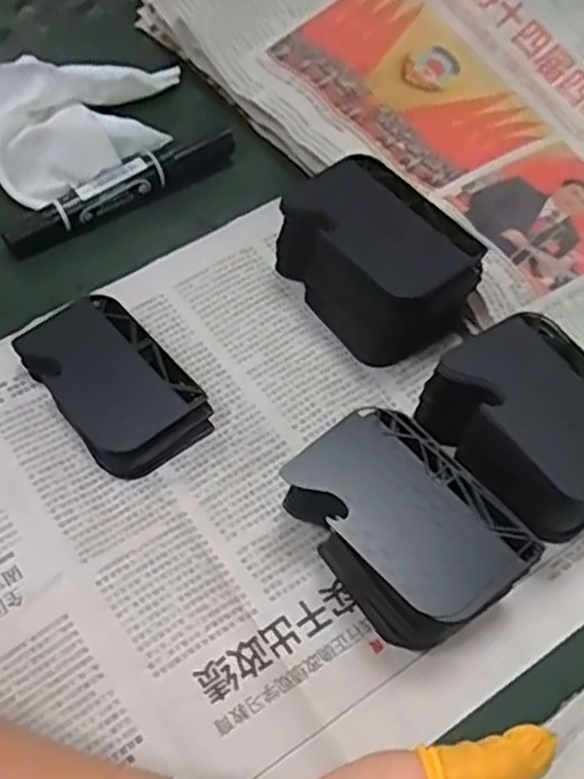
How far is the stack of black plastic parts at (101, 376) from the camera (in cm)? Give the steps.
Opposite edges: (62, 309), (174, 456)
Physical size ≈ 8.8 cm
Size in pixels = √((174 - 62)² + (456 - 309)²) = 185 px
Focal length ≈ 740 px
Depth = focal length × physical size / size in pixels = 740 × 8.8 / 185 = 35.2 cm
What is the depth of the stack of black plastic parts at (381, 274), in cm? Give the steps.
Opposite edges: (309, 179), (450, 333)
Physical size ≈ 10.0 cm
Size in pixels = √((450 - 309)² + (333 - 179)²) = 209 px
Depth = focal length × physical size / size in pixels = 740 × 10.0 / 209 = 35.4 cm
